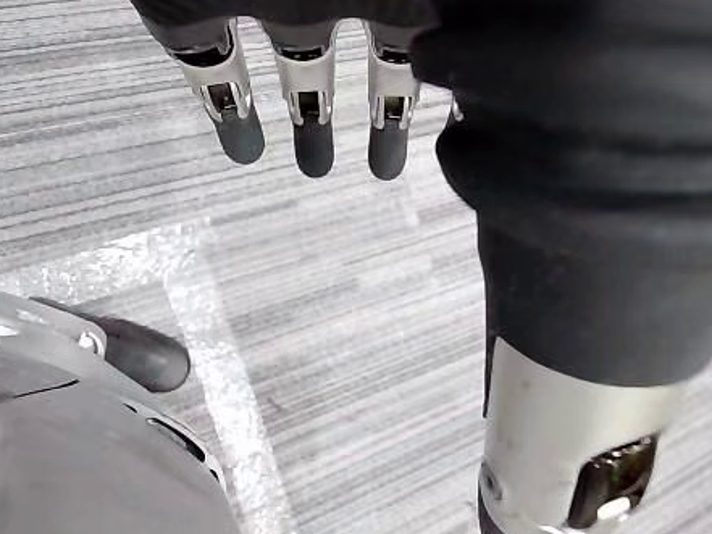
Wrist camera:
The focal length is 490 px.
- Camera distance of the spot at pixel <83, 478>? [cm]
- Around 17.4 centimeters.
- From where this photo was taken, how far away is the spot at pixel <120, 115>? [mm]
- 561 millimeters or so.
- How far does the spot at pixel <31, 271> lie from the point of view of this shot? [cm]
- 52.5 centimeters from the camera.
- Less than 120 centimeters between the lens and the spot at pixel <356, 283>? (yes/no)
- yes
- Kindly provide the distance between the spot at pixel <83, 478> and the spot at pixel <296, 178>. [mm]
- Roughly 476 millimeters in a straight line.
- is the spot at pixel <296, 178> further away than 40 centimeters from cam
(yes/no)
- yes
